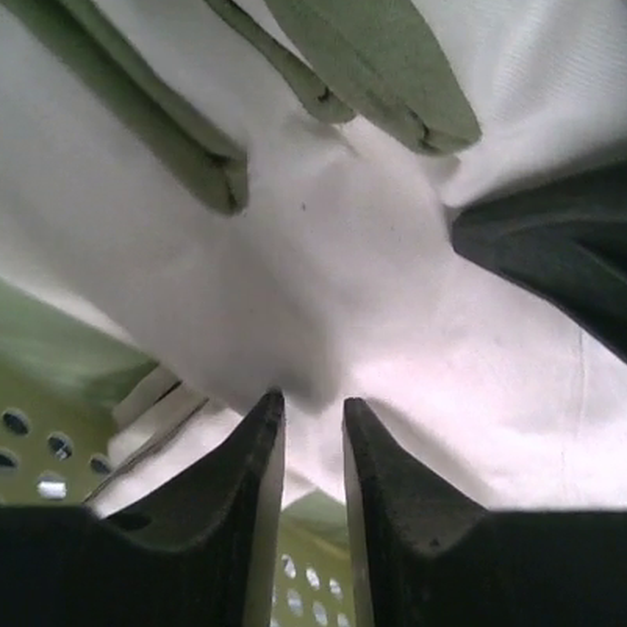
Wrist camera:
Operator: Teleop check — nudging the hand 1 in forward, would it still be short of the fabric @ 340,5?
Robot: no
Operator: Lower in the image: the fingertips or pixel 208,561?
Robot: pixel 208,561
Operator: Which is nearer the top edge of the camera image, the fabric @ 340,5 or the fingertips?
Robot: the fabric @ 340,5
